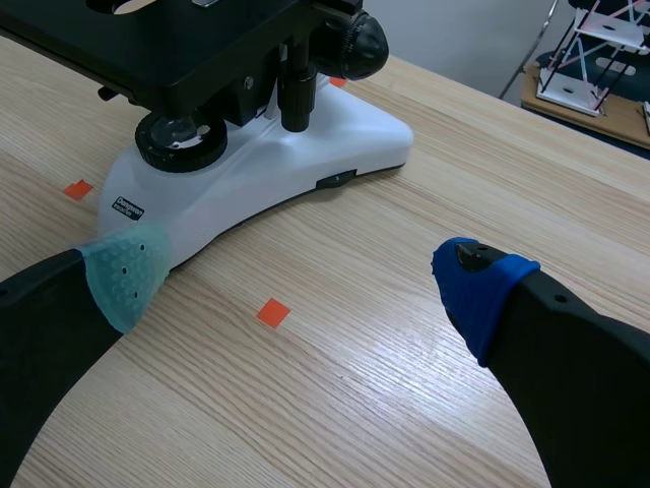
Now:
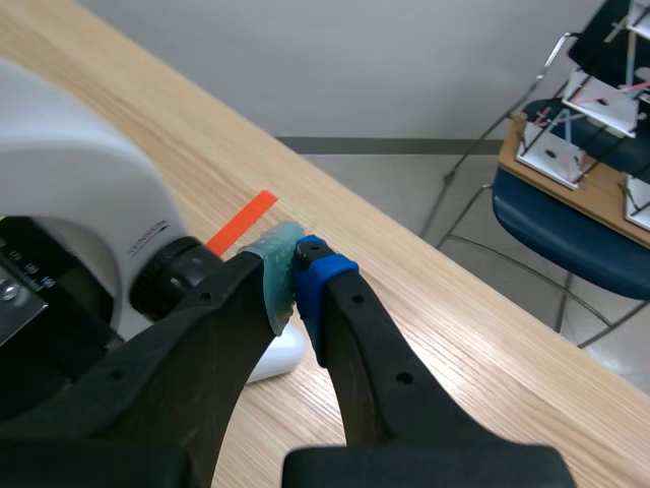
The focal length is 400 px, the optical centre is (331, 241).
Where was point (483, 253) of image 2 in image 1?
hidden
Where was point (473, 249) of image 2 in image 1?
hidden
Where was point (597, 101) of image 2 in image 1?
[605, 27]
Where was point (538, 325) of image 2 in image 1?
[601, 143]
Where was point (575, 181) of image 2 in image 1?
[595, 108]
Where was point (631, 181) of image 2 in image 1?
[648, 106]
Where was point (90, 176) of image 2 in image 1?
out of view
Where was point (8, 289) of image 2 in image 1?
out of view
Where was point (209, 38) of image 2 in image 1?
hidden
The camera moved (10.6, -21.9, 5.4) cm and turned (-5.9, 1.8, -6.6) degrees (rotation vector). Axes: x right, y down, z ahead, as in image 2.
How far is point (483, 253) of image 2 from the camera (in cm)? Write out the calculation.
In image 1: hidden, so can't triangulate
Estimated depth ≈ 135.1 cm
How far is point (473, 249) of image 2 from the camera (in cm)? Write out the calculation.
In image 1: hidden, so can't triangulate
Estimated depth ≈ 134.9 cm
